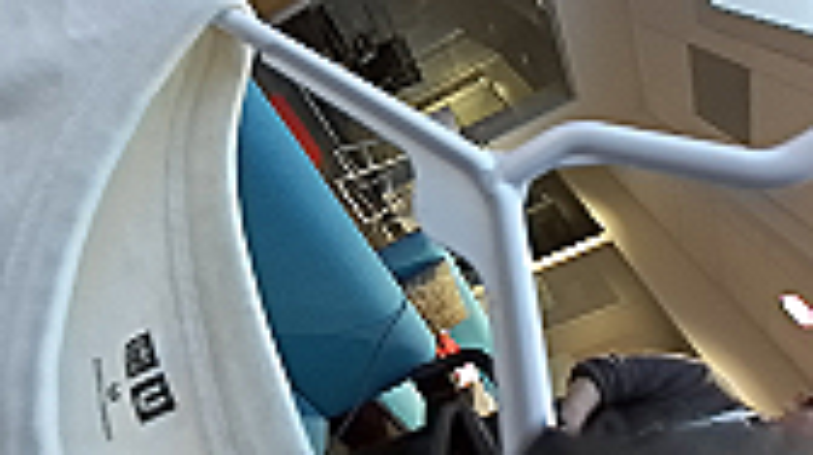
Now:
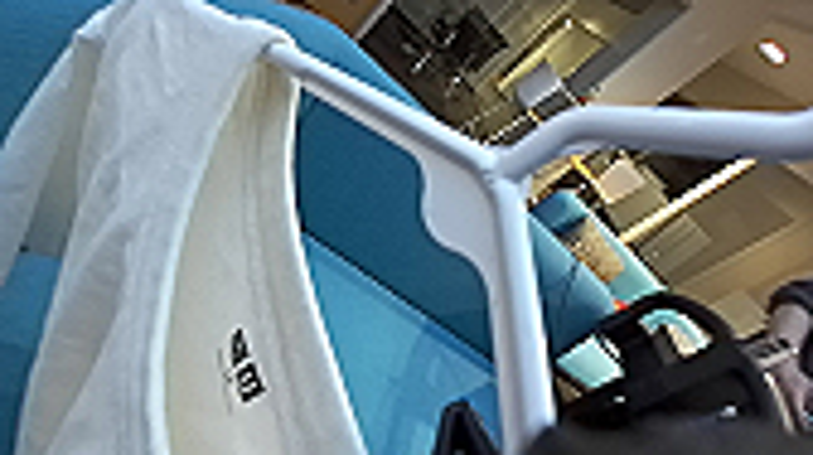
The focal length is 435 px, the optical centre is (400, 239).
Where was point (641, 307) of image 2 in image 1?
[453, 360]
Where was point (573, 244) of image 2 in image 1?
[426, 283]
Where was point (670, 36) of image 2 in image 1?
[557, 116]
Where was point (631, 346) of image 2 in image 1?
[436, 398]
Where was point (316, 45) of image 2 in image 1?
out of view
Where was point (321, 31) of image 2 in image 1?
out of view
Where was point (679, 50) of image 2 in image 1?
hidden
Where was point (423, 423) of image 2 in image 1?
out of view
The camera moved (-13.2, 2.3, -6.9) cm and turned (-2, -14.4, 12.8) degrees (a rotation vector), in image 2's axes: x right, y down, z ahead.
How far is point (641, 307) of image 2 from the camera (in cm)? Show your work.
Match in image 1: (453, 360)
Lens distortion: small
With the camera's turn undone = (453, 360) rotated by (2, 14.4, -12.8) degrees = (594, 324)
Disparity in x = 594 - 641 = -47 px
Pixels from centre = 594 - 400 = 194 px
Depth = (focal length * move right - pixels from centre * move ahead) / disparity = (435 * (-13.2) - 194 * (-6.9)) / (-47) = (-5742 - (-1338.6)) / (-47) = -4403.4 / (-47) = 93.7 cm
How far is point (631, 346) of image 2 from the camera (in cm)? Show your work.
Match in image 1: (436, 398)
Lens distortion: small
With the camera's turn undone = (436, 398) rotated by (2, 14.4, -12.8) degrees = (584, 366)
Disparity in x = 584 - 631 = -47 px
Pixels from centre = 584 - 400 = 184 px
Depth = (focal length * move right - pixels from centre * move ahead) / disparity = (435 * (-13.2) - 184 * (-6.9)) / (-47) = (-5742 - (-1269.6)) / (-47) = -4472.4 / (-47) = 95.2 cm
